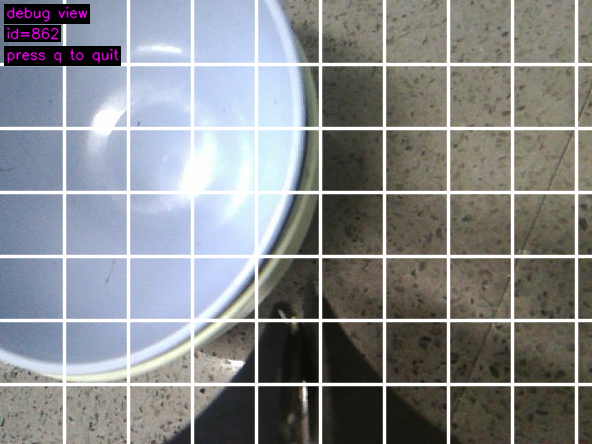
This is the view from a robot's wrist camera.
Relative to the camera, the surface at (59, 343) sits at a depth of 131 mm.
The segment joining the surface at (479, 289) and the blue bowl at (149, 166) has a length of 129 mm.
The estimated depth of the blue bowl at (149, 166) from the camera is 180 mm.
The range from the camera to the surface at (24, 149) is 173 mm.
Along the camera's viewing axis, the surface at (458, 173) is 159 mm out.
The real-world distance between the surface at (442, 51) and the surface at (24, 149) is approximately 163 mm.
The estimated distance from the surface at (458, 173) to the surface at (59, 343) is 137 mm.
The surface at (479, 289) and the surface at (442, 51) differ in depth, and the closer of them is the surface at (479, 289).
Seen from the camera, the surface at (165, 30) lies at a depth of 166 mm.
